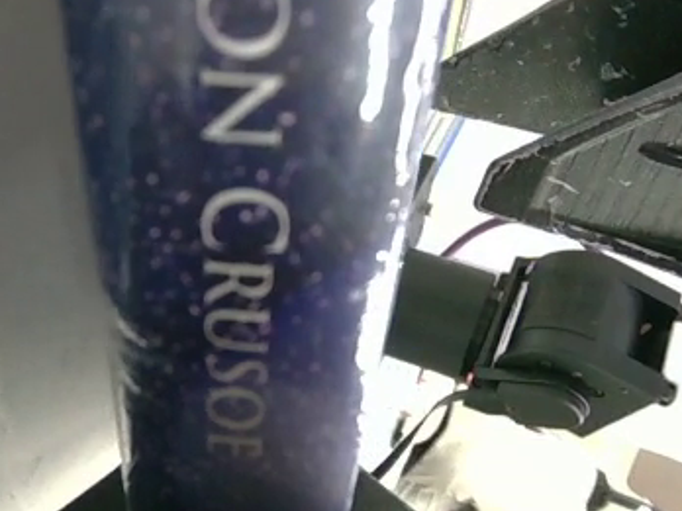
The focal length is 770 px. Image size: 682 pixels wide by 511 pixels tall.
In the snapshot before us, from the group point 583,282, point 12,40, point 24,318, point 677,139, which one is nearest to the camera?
point 12,40

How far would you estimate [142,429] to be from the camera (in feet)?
0.218

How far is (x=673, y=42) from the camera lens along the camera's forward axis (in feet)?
0.861

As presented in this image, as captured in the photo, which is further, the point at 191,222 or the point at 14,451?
the point at 14,451

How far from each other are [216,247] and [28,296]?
0.310ft

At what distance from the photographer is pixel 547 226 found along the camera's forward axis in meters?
0.184

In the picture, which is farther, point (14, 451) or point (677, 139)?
point (677, 139)

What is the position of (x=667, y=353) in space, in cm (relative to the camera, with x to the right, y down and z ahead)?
(15.7, 4.8, 39.0)

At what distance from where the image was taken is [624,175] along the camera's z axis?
0.179 m

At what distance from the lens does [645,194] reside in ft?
0.592

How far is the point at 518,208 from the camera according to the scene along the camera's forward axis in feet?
0.599

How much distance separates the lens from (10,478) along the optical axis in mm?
148

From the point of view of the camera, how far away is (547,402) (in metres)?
0.378

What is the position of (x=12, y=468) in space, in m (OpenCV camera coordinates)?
(-0.067, 0.044, 0.148)

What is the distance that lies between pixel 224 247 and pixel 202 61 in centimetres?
1.4

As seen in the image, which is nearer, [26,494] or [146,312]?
[146,312]

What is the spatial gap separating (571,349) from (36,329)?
0.285 metres

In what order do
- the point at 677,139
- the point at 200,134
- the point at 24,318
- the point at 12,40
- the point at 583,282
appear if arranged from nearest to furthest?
1. the point at 200,134
2. the point at 12,40
3. the point at 24,318
4. the point at 677,139
5. the point at 583,282

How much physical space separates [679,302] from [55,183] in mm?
357

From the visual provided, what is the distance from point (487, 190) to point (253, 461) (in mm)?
125

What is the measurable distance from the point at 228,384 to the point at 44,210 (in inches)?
3.37

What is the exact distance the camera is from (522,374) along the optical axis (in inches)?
15.12

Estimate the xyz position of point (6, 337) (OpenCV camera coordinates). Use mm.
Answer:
(-61, 15, 133)
